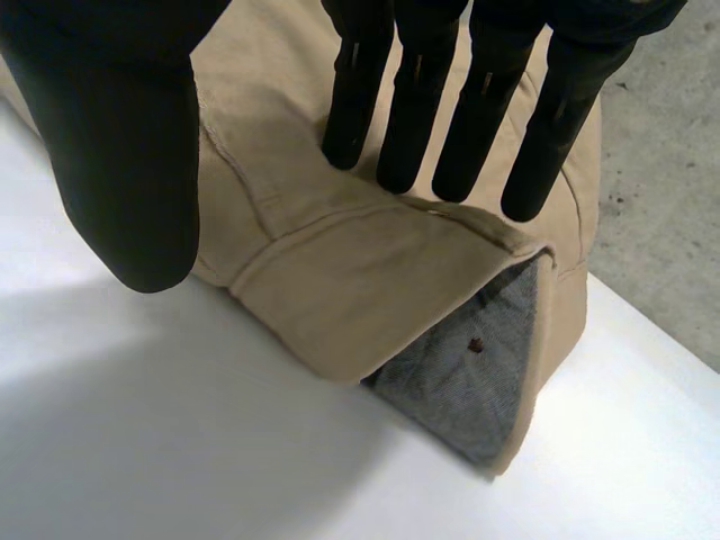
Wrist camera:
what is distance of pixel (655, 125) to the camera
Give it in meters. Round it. Roughly 0.44 meters from the viewpoint.
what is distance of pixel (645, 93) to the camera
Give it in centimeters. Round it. Looks like 44 centimeters.
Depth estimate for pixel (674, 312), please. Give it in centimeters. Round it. That's 46 centimeters.
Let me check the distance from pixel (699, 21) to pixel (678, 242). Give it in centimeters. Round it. Around 20 centimeters.
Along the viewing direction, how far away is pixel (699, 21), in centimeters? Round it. Roughly 40 centimeters.
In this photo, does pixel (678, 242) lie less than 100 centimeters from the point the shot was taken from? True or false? True.
